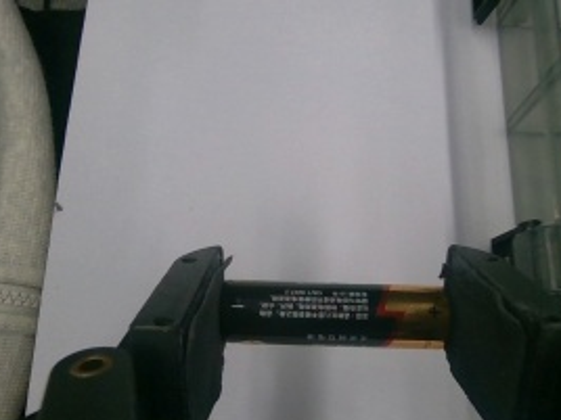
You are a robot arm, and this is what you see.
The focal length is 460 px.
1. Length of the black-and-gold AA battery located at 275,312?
4.2 cm
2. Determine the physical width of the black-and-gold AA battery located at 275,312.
1.1 cm
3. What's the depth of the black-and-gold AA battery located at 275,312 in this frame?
8.4 cm
